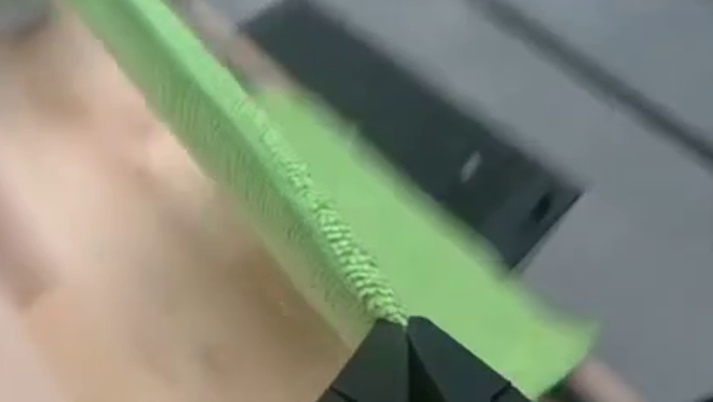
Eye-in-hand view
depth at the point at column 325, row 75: 90 cm
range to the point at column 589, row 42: 196 cm
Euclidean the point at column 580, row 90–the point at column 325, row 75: 120 cm
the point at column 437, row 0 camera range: 201 cm
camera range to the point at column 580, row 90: 182 cm
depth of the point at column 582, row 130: 171 cm
